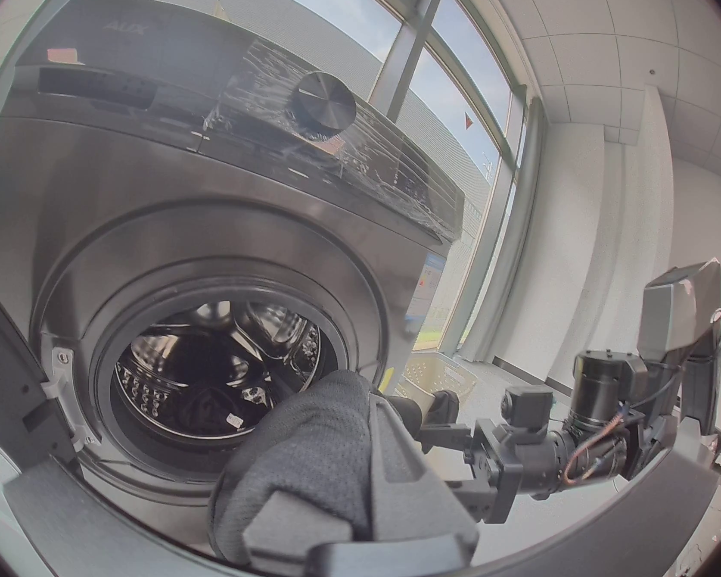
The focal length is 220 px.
Checking: how far is the spot at pixel <197, 415> from my camera right now in centimetres? Answer: 32 cm.
distance the spot at pixel <197, 415> and the spot at pixel <548, 166>
I need it in centimetres. Answer: 302 cm.
Estimate depth: the spot at pixel <386, 191>. I need it in centimetres. Answer: 23 cm.
How far does the spot at pixel <230, 231> lie from the point of view of this shot in centimetres? Answer: 17 cm.
What's farther from the viewpoint: the spot at pixel <548, 166> or the spot at pixel <163, 359>? Answer: The spot at pixel <548, 166>.
How far does the spot at pixel <230, 231> sit from the spot at pixel <238, 174> in centimetres? Answer: 5 cm.
distance camera the spot at pixel <406, 120>
I need it in centimetres. Answer: 97 cm.
